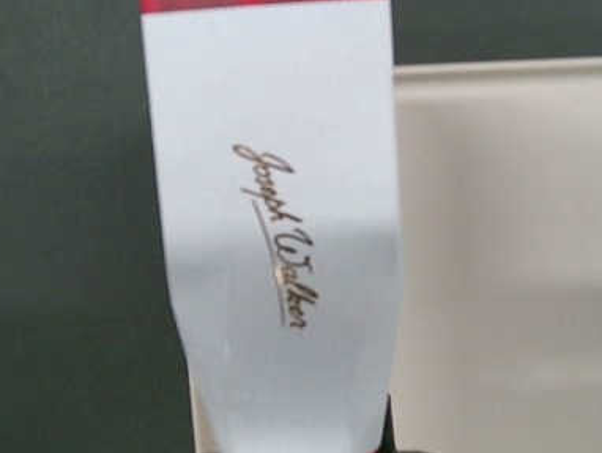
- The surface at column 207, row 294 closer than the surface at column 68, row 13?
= yes
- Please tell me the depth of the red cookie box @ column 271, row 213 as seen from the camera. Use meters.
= 0.099
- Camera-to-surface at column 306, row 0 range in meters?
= 0.092
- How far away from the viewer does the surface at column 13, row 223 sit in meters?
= 0.312
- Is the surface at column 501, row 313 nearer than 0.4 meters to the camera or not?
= yes
